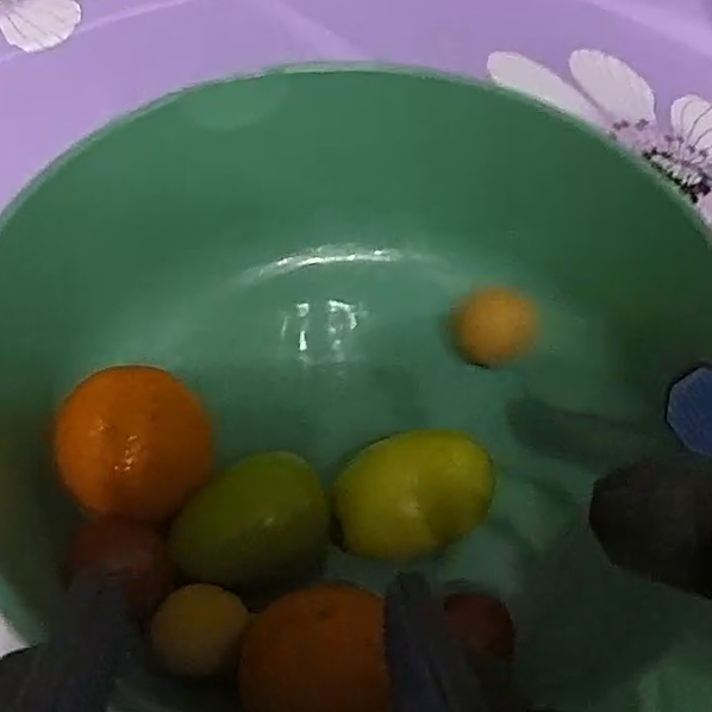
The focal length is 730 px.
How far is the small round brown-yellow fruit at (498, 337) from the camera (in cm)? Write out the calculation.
True size ~ 2.6 cm
Edge pixels: (486, 288), (505, 365)
Apparent size = sqrt((505 - 486)**2 + (365 - 288)**2) = 79 px
Distance from the camera = focal length * true size / apparent size = 730 * 2.6 / 79 = 24.0 cm
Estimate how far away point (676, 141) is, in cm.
34.3
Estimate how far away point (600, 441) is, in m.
0.211
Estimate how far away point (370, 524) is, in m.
0.183
